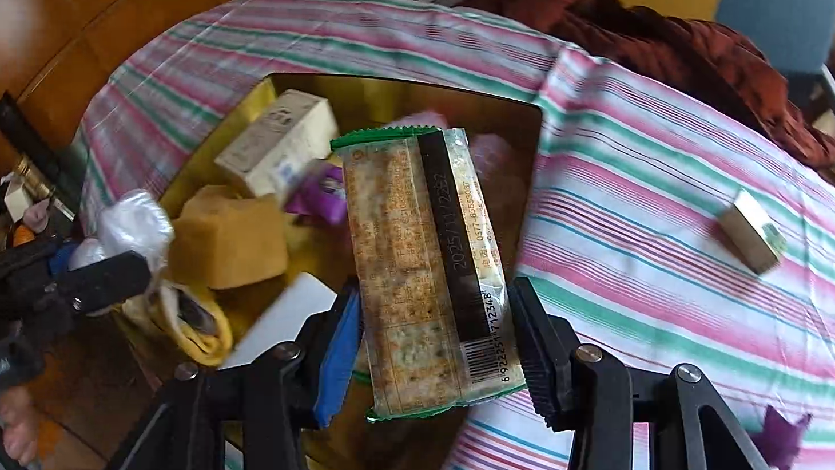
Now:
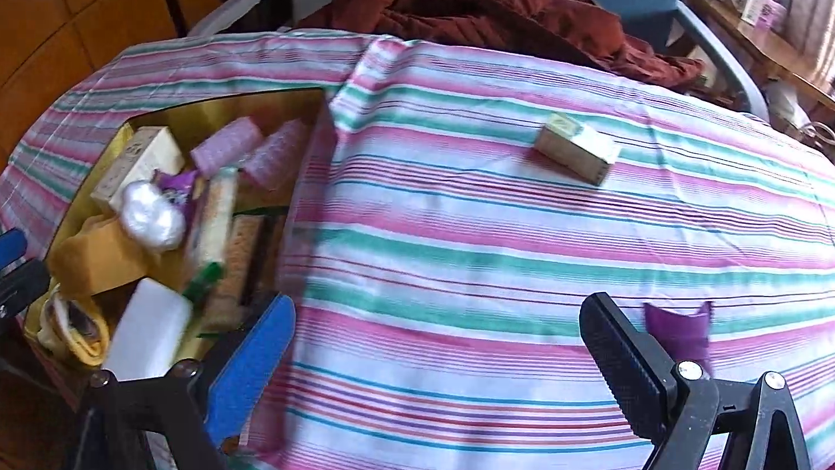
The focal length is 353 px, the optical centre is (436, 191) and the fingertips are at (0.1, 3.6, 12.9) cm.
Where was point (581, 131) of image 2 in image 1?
[760, 216]
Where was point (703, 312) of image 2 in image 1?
[803, 423]
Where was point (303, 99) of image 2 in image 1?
[503, 110]
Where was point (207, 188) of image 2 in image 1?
[381, 188]
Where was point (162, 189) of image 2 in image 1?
[320, 177]
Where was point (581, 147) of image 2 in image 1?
[760, 236]
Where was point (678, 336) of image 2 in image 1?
[781, 442]
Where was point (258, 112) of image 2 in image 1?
[449, 110]
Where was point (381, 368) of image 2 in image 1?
[554, 436]
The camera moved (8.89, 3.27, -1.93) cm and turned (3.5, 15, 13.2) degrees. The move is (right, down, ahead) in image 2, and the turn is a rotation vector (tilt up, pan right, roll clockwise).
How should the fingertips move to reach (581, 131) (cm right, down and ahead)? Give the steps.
In image 1: (760, 216)
Lens distortion: too large to triangulate
Depth ≈ 28.5 cm
Right of the camera ≈ 12.7 cm
Down from the camera ≈ -5.2 cm
From the fingertips = (right, down, depth) - fingertips = (12.7, -5.2, 28.5) - (0.1, 3.6, 12.9) = (12.6, -8.8, 15.6) cm
If I closed now, would that point be between the fingertips? no
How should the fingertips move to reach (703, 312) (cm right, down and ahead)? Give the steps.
In image 1: (803, 423)
Lens distortion: too large to triangulate
Depth ≈ 17.7 cm
Right of the camera ≈ 18.0 cm
Down from the camera ≈ 8.2 cm
From the fingertips = (right, down, depth) - fingertips = (18.0, 8.2, 17.7) - (0.1, 3.6, 12.9) = (17.9, 4.6, 4.8) cm
If I closed now, would that point be between the fingertips? no
